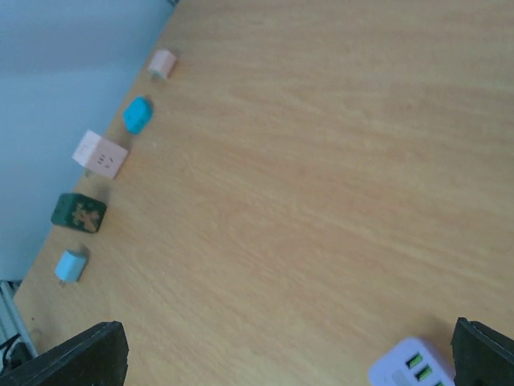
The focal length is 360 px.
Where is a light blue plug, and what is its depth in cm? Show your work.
Pixel: (70, 264)
Edges: (63, 281), (77, 253)
Size in pixels = √((77 - 63)² + (281 - 253)²) = 31 px
Actual size ≈ 4.9 cm
Depth = focal length × actual size / size in pixels = 360 × 4.9 / 31 = 56.9 cm
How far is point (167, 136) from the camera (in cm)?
58.5
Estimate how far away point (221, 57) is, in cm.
57.5
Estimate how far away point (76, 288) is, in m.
0.58
